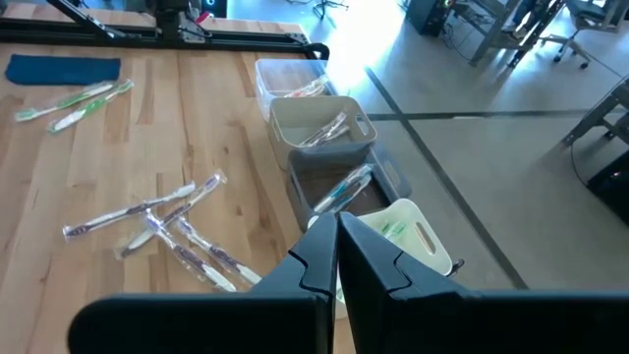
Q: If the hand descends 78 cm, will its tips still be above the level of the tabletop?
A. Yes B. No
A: B
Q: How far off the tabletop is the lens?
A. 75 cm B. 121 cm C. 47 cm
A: C
